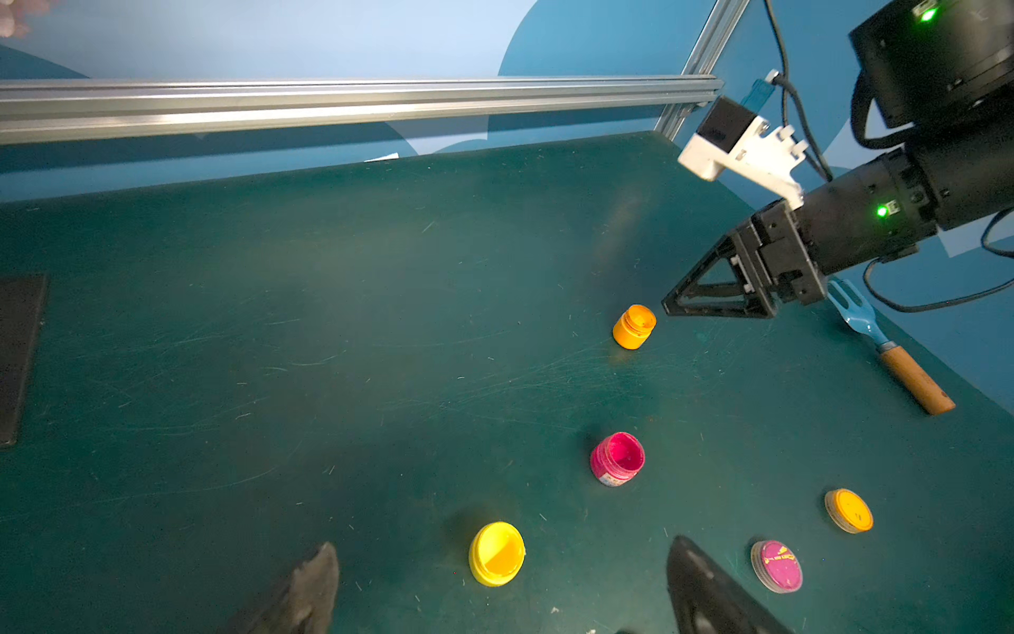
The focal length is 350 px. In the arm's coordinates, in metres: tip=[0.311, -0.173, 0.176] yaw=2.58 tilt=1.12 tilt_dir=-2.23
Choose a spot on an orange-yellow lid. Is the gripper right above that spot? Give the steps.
Orange-yellow lid: pixel (850, 505)
Going straight down, the gripper lands at: (449, 593)
Error right in the picture ≈ 0.349 m
Error up in the picture ≈ 0.065 m
Picture right, in the arm's axes = (cos(yaw), sin(yaw)) = (cos(2.58), sin(2.58)) = (-0.846, 0.533)
Picture up, in the arm's axes = (-sin(yaw), cos(yaw)) = (-0.533, -0.846)
Move = error right × picture right + error up × picture up = 0.349 × (-0.846, 0.533) + 0.065 × (-0.533, -0.846) = (-0.330, 0.131) m
New position = tip + move = (0.311, -0.173) + (-0.330, 0.131) = (-0.019, -0.042) m
Distance to move = √((-0.330)² + 0.131²) = 0.355 m
Lined up (within 0.02 m)? 0.355 ≥ 0.02, so no
